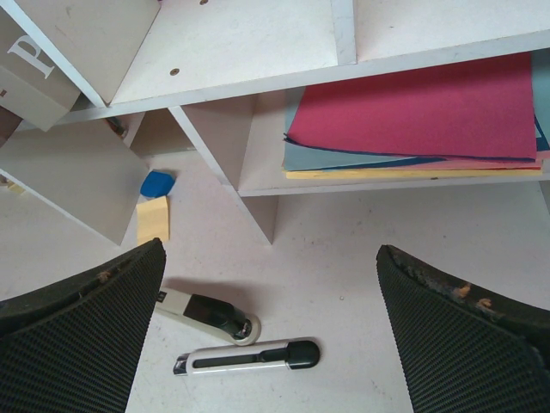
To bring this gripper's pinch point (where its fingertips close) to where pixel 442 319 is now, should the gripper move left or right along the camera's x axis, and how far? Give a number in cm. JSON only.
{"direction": "right", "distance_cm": 4.8}

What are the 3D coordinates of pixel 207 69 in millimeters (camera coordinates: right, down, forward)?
(-48, -102, 244)

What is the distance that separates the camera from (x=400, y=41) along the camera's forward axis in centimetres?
19.9

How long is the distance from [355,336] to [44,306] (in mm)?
331

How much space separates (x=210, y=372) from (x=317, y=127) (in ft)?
0.93

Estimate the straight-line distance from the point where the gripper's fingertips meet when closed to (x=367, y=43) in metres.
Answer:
0.14

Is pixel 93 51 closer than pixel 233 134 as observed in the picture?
Yes

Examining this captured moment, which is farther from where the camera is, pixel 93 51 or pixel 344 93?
pixel 344 93

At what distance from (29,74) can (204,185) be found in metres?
0.32

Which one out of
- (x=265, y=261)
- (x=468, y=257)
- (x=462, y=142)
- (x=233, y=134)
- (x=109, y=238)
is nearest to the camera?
(x=462, y=142)

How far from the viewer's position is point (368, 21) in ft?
0.71

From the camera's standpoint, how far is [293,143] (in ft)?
1.10

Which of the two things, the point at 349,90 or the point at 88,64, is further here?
the point at 349,90

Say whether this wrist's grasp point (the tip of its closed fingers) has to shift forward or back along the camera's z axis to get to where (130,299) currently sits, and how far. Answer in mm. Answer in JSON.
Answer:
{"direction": "back", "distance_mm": 35}

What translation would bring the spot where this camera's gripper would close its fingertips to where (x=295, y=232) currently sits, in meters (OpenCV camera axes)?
(0.029, 0.012, 0.292)

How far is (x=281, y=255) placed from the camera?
43.0 centimetres

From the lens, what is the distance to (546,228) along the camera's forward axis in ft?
1.17

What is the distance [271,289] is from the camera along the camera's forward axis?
410 millimetres

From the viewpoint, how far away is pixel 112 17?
262 mm

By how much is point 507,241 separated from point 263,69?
31.7 cm

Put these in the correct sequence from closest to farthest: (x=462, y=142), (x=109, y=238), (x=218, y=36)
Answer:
(x=218, y=36)
(x=462, y=142)
(x=109, y=238)

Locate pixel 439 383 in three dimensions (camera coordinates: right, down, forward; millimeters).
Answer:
(46, 49, 95)

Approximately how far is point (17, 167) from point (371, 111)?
0.39 metres

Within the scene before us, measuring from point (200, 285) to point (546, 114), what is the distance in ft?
1.31

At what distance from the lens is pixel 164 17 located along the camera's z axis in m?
0.31

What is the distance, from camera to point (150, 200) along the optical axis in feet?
1.74

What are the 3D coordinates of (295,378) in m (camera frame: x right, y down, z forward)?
(0.022, 0.174, 0.351)
